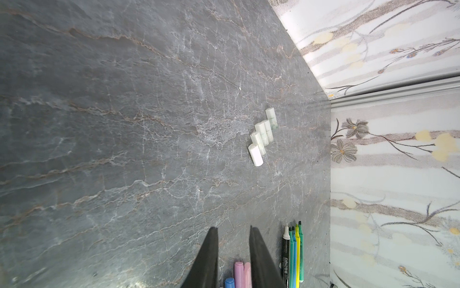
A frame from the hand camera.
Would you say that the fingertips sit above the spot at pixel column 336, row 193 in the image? No.
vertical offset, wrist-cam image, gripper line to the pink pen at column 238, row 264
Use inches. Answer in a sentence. To line the gripper up with the pink pen at column 238, row 264 in its own frame, it must move 5.8 inches down.
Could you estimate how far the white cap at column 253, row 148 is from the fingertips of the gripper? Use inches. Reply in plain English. Distance from the fingertips to the white cap at column 253, row 148: 6.2 inches.
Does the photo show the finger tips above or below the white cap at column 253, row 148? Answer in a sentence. The finger tips appear below the white cap at column 253, row 148 in the photo.
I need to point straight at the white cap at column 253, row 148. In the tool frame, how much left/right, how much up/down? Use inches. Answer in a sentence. It's 1.2 inches right and 1.1 inches down in the gripper's frame.
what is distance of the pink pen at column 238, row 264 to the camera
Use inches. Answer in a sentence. From the lens, the pink pen at column 238, row 264 is about 8.6 inches away.
